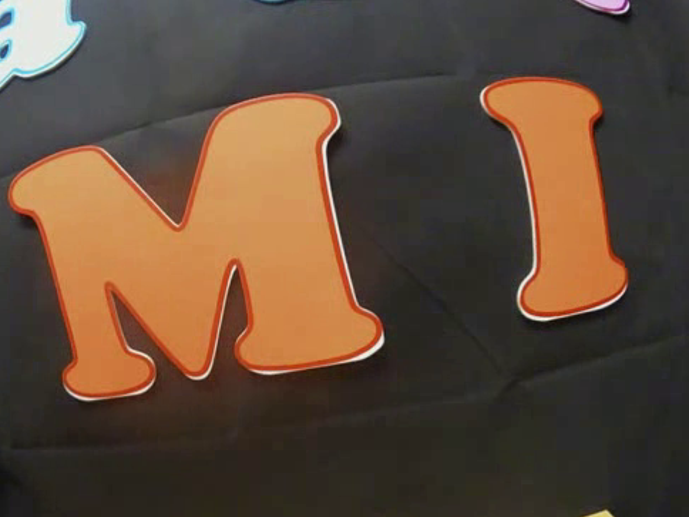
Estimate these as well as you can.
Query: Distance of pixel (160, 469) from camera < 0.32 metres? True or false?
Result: False
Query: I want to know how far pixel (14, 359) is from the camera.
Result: 0.442 metres
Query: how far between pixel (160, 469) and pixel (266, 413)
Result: 0.166 metres
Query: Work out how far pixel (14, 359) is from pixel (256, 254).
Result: 0.342 metres
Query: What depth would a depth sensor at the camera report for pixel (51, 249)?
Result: 0.430 metres
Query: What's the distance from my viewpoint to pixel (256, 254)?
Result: 0.445 metres
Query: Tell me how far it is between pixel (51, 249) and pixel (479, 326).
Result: 0.477 metres
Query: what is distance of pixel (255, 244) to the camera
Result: 0.444 metres
